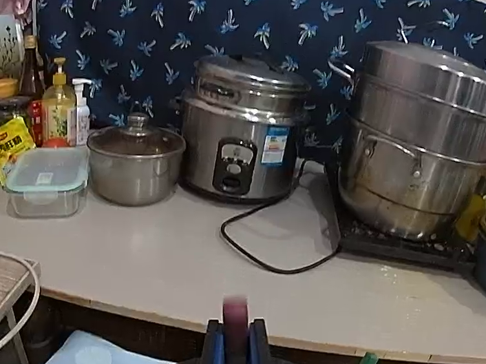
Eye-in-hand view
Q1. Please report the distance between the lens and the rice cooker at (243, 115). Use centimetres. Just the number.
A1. 68

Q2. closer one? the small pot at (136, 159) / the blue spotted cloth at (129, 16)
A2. small pot

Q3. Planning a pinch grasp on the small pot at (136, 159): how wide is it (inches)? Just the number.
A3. 7

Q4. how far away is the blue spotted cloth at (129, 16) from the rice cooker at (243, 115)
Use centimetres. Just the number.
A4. 48

